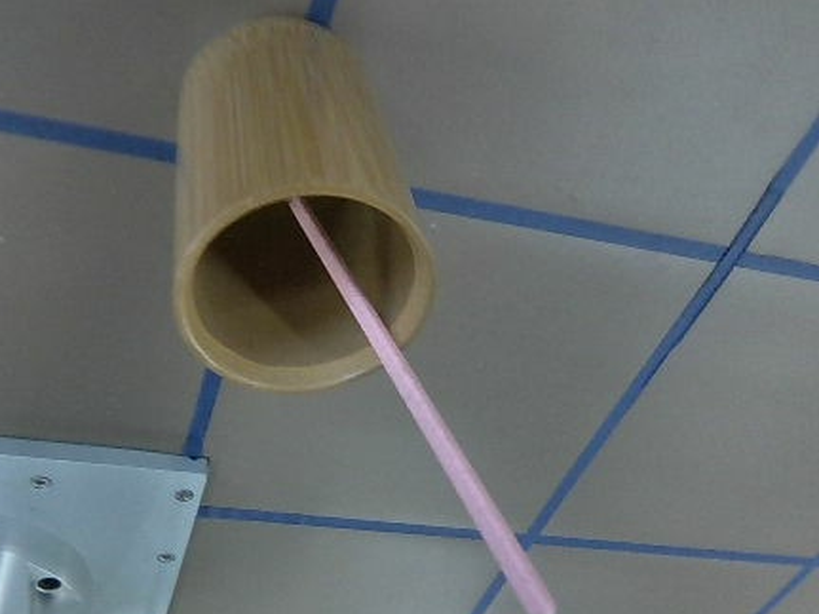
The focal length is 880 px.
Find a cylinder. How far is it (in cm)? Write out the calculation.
Location: (280, 124)
Opposite edges: (177, 204), (413, 204)
Size in the image = 413 - 177 = 236 px
Actual size ~ 7.4 cm
Distance from the camera = focal length * actual size / size in the image = 880 * 7.4 / 236 = 27.6 cm
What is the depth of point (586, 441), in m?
0.533
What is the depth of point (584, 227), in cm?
42.5
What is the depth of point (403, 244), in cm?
28.3
